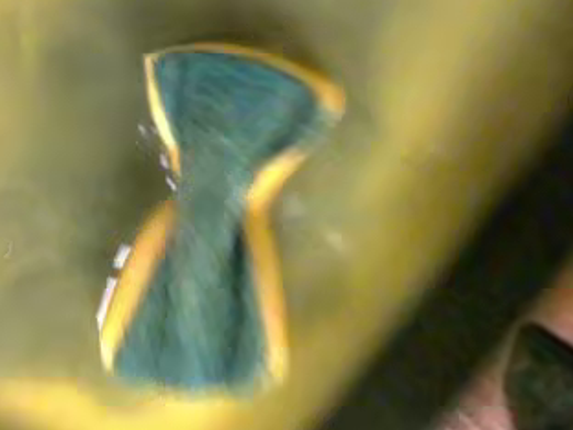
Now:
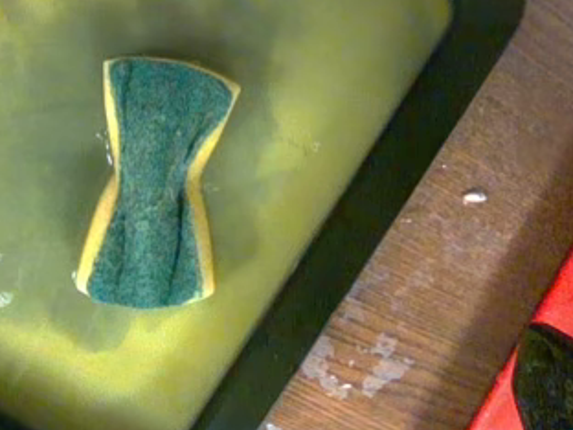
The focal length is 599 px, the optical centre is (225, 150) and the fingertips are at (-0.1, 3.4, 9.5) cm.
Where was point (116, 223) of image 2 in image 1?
[155, 284]
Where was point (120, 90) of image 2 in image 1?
[171, 100]
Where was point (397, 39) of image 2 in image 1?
out of view
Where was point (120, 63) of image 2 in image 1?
[169, 58]
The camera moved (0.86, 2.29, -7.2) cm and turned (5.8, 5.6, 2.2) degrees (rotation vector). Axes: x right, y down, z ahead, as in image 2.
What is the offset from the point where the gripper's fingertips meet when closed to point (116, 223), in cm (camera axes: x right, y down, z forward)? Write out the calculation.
Match in image 1: (155, 284)
Lens distortion: small
Without the rotation = (155, 284) rotated by (-5.8, -5.6, -2.2) degrees = (98, 356)
Parallax in y = 356 − 223 = 133 px
Pixels from centre = 356 − 150 = 206 px
Depth = (focal length × move down − pixels from centre × move ahead) / parallax = (599 × 2.29 − 206 × (-7.2)) / 133 = (1371.71 − (-1483.2)) / 133 = 2854.91 / 133 = 21.5 cm
Right of the camera = (x − centre x) × depth / focal length = (116 − 225) × 21.5 / 599 = -3.9 cm
Down from the camera = (y − centre y) × depth / focal length = (223 − 150) × 21.5 / 599 = 2.6 cm
From the fingertips = (right, down, depth) − fingertips = (-3.9, 2.6, 21.5) − (-0.1, 3.4, 9.5) = (-3.8, -0.8, 12.0) cm
Between the fingers? no
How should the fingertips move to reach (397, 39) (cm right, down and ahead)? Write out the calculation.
Match in image 1: out of view, so can't triangulate
Estimated depth ≈ 25.8 cm
Right of the camera = (x − centre x) × depth / focal length = (397 − 225) × 25.8 / 599 = 7.4 cm
Down from the camera = (y − centre y) × depth / focal length = (39 − 150) × 25.8 / 599 = -4.8 cm
From the fingertips = (right, down, depth) − fingertips = (7.4, -4.8, 25.8) − (-0.1, 3.4, 9.5) = (7.5, -8.2, 16.3) cm
Between the fingers? no
